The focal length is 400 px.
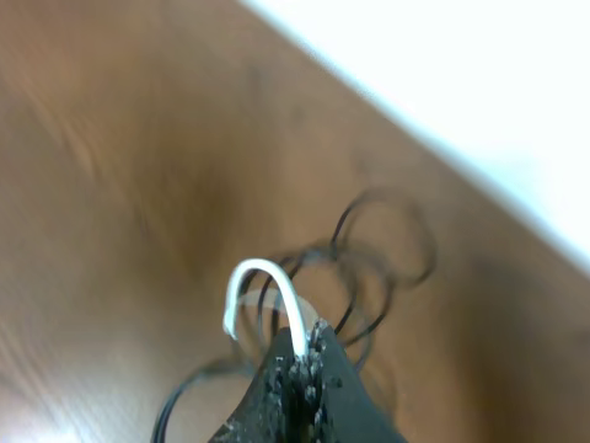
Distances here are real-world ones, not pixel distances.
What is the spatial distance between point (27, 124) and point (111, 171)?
0.111 meters

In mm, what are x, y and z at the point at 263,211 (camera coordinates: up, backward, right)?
(12, -443, -35)

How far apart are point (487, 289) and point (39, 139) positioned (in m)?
0.525

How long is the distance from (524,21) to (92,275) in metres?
0.480

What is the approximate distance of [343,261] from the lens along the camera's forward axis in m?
0.435

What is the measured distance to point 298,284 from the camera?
16.52 inches

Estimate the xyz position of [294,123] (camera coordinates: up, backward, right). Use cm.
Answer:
(12.0, -48.8, -0.1)

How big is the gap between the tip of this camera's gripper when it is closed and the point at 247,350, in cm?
31.2

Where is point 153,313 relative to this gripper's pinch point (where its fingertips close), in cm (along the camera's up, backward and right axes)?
(-5.5, -29.5, -13.9)

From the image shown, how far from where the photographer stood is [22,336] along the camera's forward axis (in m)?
0.367

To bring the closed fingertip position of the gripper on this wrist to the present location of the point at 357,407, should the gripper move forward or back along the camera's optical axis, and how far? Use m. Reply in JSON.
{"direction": "back", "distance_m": 0.035}

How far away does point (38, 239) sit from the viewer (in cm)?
39.9

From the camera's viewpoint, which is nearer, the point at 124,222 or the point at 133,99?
the point at 124,222

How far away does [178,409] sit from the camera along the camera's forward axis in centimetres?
36.3

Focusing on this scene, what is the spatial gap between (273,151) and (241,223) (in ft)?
0.318

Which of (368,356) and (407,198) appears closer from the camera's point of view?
(368,356)

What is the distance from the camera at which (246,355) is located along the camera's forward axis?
1.274 feet

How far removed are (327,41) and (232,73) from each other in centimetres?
14.3

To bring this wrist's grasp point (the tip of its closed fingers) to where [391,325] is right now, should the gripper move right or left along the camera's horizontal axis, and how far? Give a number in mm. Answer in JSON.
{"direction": "right", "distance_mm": 102}

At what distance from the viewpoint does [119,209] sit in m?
0.421

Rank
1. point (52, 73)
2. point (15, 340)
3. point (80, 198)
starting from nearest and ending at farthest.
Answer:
point (15, 340)
point (80, 198)
point (52, 73)

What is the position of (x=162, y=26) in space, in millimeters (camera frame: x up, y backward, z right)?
(253, -513, -171)

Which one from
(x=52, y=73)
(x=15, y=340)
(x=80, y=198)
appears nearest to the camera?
(x=15, y=340)

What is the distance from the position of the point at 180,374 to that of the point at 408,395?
0.736 feet

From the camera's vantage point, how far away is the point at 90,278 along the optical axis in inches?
15.46

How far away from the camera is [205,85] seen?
49.0 centimetres

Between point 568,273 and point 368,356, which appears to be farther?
point 568,273
